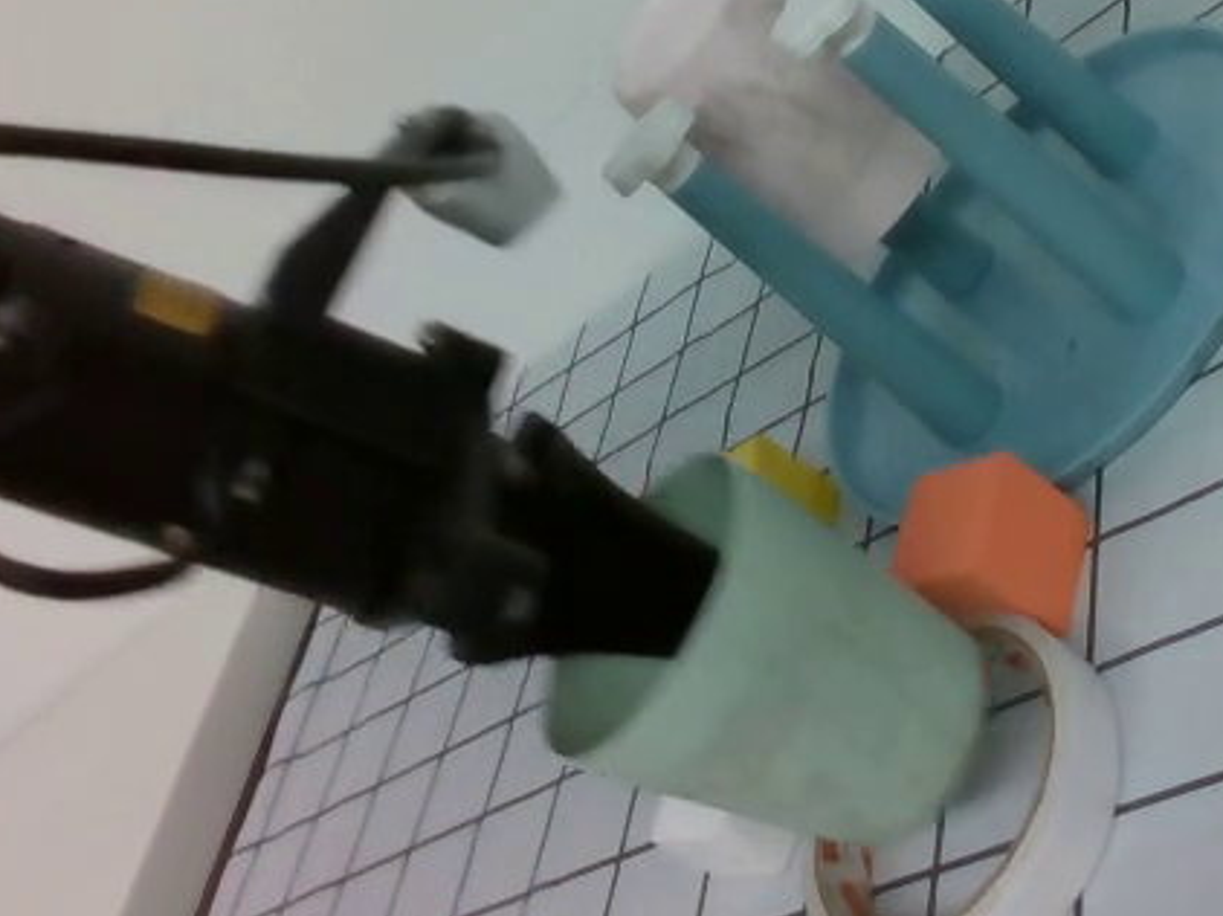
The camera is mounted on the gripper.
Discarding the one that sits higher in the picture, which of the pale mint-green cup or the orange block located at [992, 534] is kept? the pale mint-green cup
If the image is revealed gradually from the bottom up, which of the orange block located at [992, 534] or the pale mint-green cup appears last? the orange block
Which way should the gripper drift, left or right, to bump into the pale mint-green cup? right
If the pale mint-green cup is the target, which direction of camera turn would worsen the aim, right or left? left
